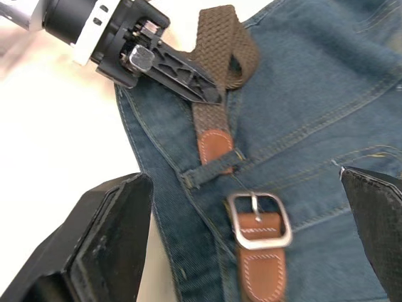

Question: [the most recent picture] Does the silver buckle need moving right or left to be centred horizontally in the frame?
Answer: left

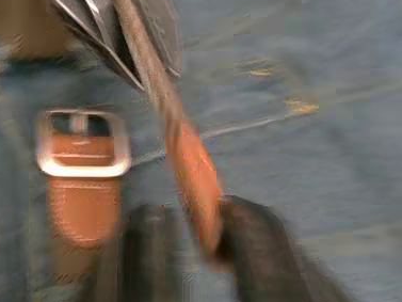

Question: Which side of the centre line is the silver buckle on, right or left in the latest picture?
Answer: left

